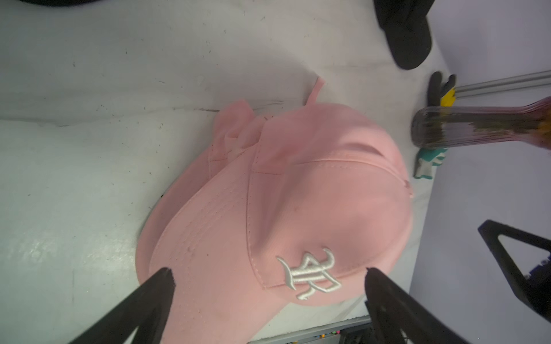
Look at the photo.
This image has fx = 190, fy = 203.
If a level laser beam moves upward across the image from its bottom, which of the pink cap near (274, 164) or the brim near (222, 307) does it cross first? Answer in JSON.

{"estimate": "the brim"}

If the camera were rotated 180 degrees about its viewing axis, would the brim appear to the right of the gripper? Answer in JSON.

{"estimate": "yes"}

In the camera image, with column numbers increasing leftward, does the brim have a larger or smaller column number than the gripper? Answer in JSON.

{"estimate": "larger"}

